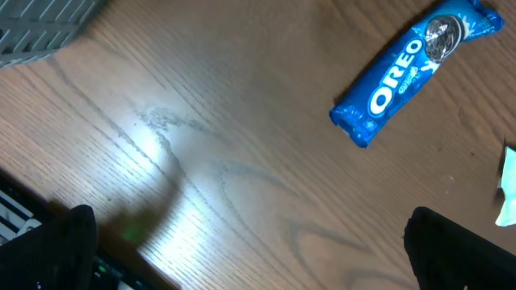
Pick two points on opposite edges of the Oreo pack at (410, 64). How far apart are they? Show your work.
Actual span ≈ 18.9 cm
Endpoints: (340, 126), (481, 3)
Apparent span = √((481 − 340)² + (126 − 3)²) = 187 px
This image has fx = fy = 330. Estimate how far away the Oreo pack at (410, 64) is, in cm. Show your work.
Depth = focal length × actual span / apparent span = 330 × 18.9 / 187 = 33.4 cm
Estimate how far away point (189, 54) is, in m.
0.359
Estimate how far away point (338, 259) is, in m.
0.397
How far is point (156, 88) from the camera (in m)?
0.366
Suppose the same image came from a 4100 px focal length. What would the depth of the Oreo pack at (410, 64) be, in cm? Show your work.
Depth = focal length × actual span / apparent span = 4100 × 18.9 / 187 = 414.4 cm
